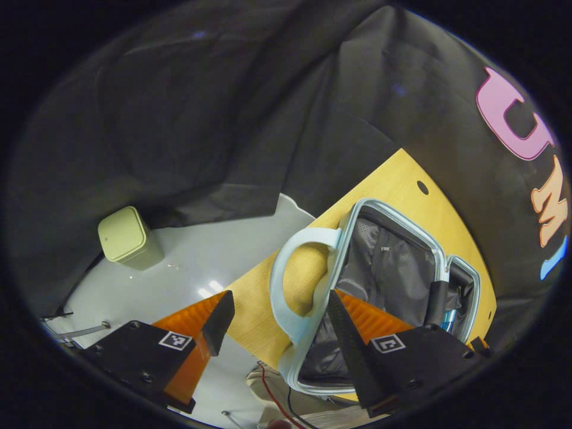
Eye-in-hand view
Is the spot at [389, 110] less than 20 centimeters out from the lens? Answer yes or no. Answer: no
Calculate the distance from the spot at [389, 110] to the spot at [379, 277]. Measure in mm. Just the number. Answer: 581
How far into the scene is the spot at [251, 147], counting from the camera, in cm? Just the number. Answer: 57.3
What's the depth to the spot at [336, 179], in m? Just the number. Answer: 0.804
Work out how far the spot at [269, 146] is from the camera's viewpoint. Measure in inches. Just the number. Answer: 23.7
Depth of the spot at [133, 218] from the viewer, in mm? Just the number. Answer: 480
